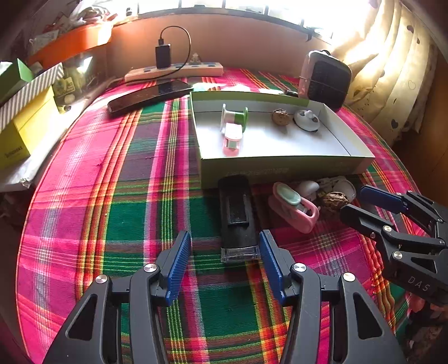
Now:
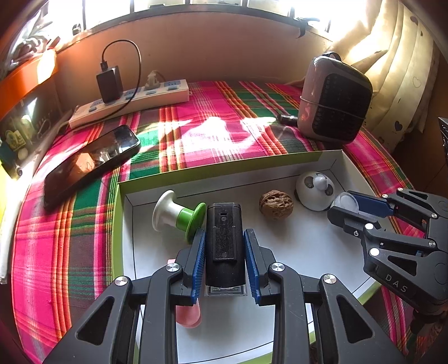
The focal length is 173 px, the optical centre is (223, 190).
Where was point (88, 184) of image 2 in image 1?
[153, 104]
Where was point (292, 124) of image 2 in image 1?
[294, 95]
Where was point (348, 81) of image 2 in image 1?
[331, 66]
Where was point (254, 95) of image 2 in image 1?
[268, 80]
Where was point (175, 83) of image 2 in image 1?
[213, 63]
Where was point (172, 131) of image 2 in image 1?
[214, 87]
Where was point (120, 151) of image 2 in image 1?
[178, 90]
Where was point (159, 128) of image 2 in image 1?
[204, 85]
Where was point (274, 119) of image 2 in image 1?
[282, 92]
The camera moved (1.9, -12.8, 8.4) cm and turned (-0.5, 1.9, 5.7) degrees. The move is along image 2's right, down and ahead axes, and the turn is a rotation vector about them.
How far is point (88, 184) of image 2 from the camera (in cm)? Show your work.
In image 1: (153, 104)
Lens distortion: too large to triangulate
Depth ≈ 15.9 cm
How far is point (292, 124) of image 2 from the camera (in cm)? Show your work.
In image 1: (294, 95)
Lens distortion: too large to triangulate
Depth ≈ 25.3 cm
